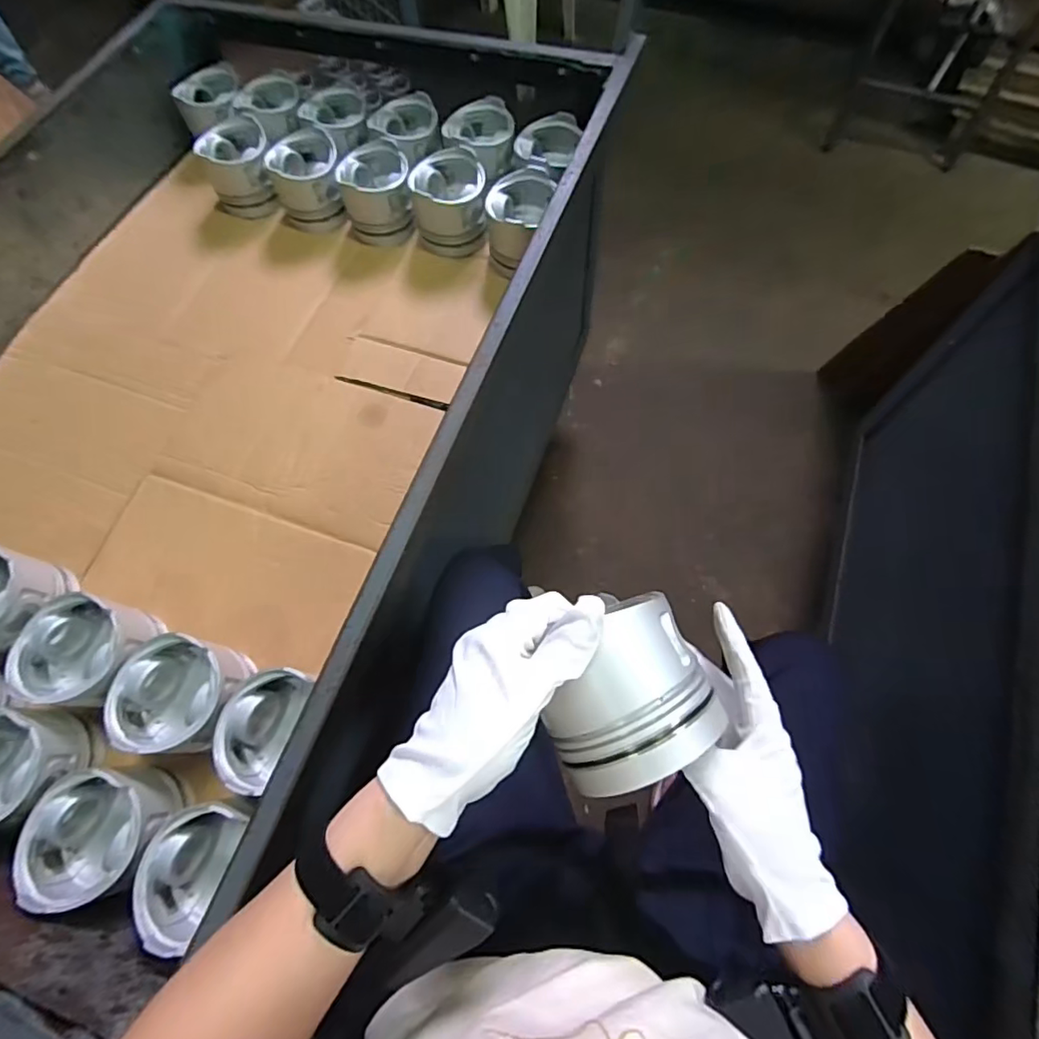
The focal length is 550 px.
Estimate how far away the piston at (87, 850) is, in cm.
49.0
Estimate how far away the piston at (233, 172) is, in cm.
84.2
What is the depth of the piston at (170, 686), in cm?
53.3
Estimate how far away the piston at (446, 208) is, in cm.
78.2
